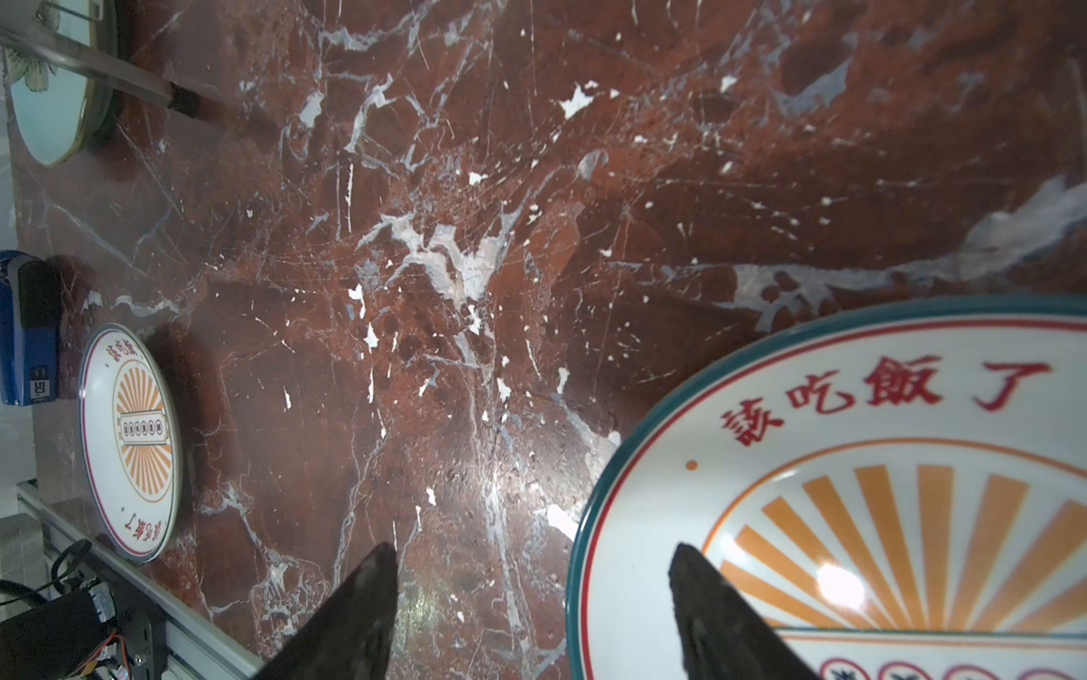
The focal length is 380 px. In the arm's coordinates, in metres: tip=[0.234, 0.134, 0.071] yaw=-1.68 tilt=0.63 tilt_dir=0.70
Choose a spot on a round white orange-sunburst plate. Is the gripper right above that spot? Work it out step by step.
Round white orange-sunburst plate: at (882, 500)
Spot straight below the gripper: (600, 472)
Error right in the image ~ 0.083 m
Error up in the image ~ 0.007 m, after correcting for the viewing angle (in raw pixels, the point is below the landing spot)
Image right, in the arm's axes = (cos(yaw), sin(yaw)) = (cos(-1.68), sin(-1.68)) = (-0.109, -0.994)
Image up, in the arm's axes = (-sin(yaw), cos(yaw)) = (0.994, -0.109)
Move = error right * image right + error up * image up = 0.083 * (-0.109, -0.994) + 0.007 * (0.994, -0.109) = (-0.002, -0.083) m
New position = tip + move = (0.234, 0.134) + (-0.002, -0.083) = (0.232, 0.051) m
Distance to move = sqrt((-0.002)**2 + (-0.083)**2) = 0.083 m
Lined up (within 0.02 m)? 0.083 >= 0.02, so no
